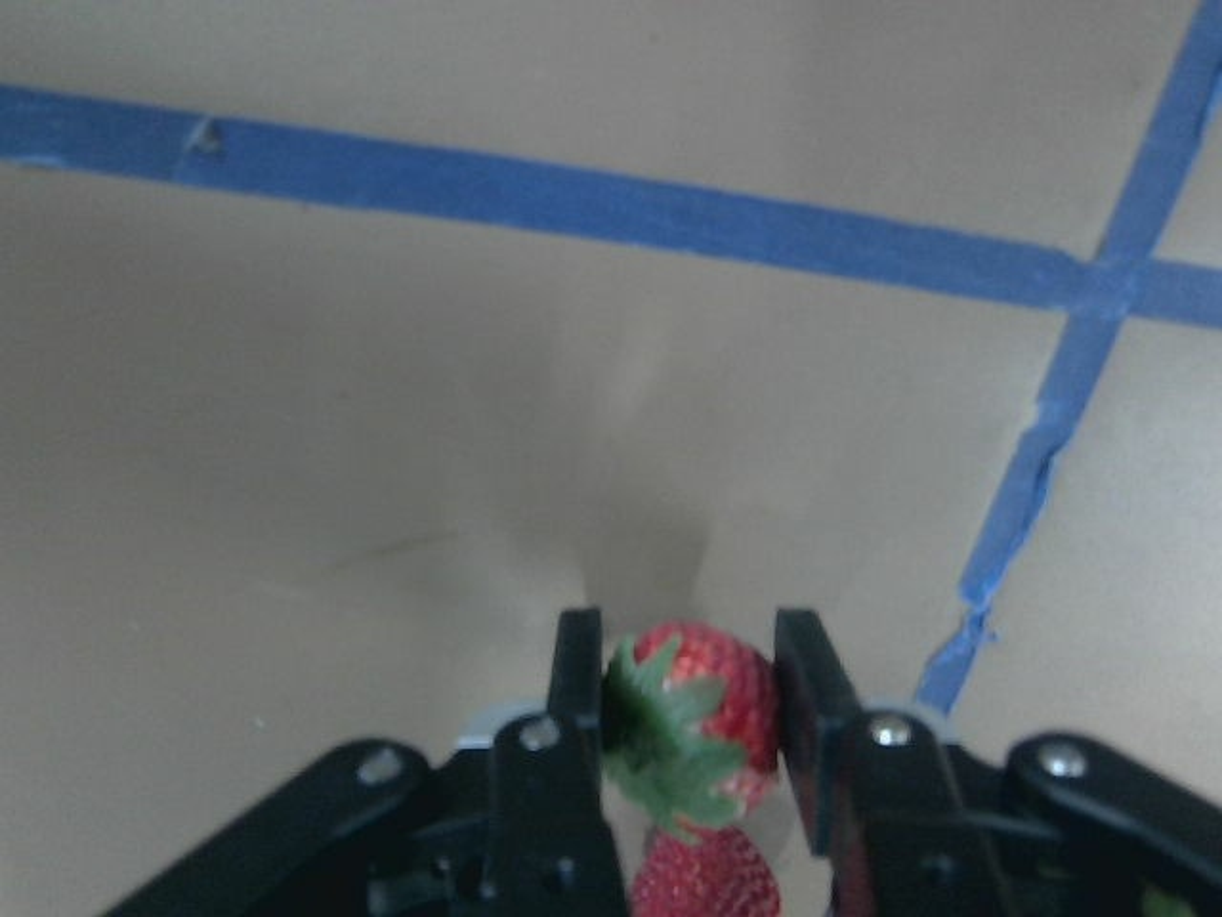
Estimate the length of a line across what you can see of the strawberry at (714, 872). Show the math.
True span ≈ 2.7 cm
Endpoints: (638, 872), (770, 872)
Span in pixels = 770 - 638 = 132 px
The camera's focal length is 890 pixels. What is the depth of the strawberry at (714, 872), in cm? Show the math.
Depth = focal length * true span / span in pixels = 890 * 2.7 / 132 = 18.2 cm
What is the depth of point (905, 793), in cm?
10.0
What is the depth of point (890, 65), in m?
0.125
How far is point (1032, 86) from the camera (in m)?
0.129
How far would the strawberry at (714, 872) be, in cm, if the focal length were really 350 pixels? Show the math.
Depth = focal length * true span / span in pixels = 350 * 2.7 / 132 = 7.2 cm
